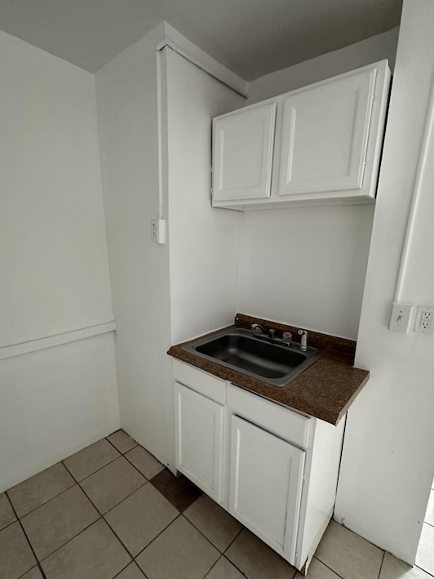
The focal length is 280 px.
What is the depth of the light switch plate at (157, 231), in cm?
146.4
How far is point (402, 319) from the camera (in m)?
1.164
